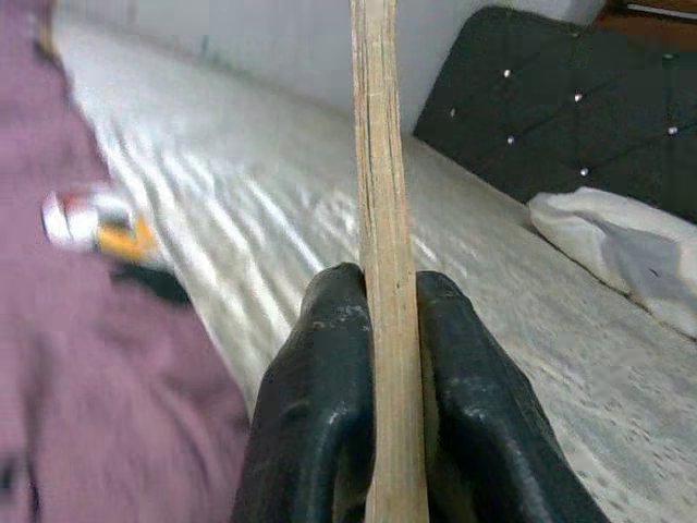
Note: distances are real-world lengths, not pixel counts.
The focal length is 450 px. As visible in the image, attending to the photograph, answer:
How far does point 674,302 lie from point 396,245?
3.261 ft

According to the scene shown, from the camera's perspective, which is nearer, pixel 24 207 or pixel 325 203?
pixel 24 207

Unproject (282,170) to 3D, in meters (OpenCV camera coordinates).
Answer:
(-0.108, -0.139, 0.680)

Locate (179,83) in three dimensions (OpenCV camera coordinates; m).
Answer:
(-0.358, -0.367, 0.910)

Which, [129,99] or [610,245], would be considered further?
[610,245]

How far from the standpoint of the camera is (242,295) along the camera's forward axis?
0.352 meters

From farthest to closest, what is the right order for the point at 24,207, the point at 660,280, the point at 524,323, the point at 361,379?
the point at 660,280 → the point at 524,323 → the point at 24,207 → the point at 361,379

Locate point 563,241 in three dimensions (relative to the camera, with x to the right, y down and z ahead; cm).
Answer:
(48.6, -4.7, 102.3)

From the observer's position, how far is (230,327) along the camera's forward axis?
31.2 centimetres

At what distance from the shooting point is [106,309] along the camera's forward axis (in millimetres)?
230

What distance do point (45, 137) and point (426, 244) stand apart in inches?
18.40

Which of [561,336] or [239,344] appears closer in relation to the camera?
[239,344]

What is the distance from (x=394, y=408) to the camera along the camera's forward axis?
0.070 meters

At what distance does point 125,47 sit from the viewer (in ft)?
3.421

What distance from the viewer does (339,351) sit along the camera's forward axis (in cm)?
6.6

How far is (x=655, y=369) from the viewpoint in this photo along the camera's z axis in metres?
0.576

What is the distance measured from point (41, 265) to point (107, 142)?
31.1 cm

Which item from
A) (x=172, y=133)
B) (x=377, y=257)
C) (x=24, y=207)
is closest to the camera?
(x=377, y=257)

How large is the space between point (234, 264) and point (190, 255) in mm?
38

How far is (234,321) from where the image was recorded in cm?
32.0

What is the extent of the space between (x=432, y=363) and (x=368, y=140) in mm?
55

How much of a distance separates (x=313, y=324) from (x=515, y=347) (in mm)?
439

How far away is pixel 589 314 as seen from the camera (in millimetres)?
668
